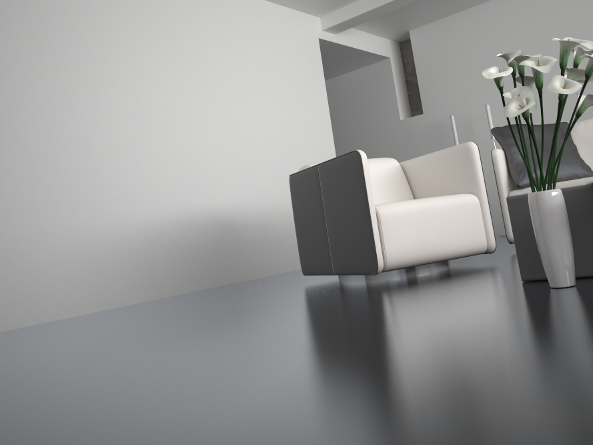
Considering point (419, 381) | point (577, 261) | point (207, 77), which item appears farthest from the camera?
point (207, 77)

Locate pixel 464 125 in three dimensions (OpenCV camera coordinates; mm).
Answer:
(1863, -1067, 6387)

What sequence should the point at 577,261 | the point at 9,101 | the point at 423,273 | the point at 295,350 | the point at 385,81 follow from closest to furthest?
1. the point at 295,350
2. the point at 577,261
3. the point at 423,273
4. the point at 9,101
5. the point at 385,81

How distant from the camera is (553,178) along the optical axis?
193cm

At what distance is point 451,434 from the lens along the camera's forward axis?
2.57ft

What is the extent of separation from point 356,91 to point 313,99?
5.85 feet

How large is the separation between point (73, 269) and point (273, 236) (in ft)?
5.90

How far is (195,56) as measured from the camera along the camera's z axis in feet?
15.0

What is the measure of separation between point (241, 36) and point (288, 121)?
0.88 meters

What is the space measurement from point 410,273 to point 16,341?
1.87m

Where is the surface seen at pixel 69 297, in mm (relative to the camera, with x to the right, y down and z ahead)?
(-1360, 443, 3628)

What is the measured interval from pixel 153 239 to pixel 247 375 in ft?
9.68

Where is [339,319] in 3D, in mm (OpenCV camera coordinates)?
(139, 306, 1914)

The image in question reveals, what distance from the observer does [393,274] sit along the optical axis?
3059 mm

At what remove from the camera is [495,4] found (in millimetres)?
6025

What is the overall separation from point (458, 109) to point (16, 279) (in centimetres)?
479

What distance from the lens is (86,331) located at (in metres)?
2.68

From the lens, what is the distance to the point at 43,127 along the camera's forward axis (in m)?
3.60

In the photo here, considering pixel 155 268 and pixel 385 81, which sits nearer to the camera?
pixel 155 268

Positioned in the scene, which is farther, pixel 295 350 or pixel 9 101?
pixel 9 101

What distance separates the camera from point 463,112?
6384mm

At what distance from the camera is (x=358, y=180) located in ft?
9.39

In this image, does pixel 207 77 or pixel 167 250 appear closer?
pixel 167 250
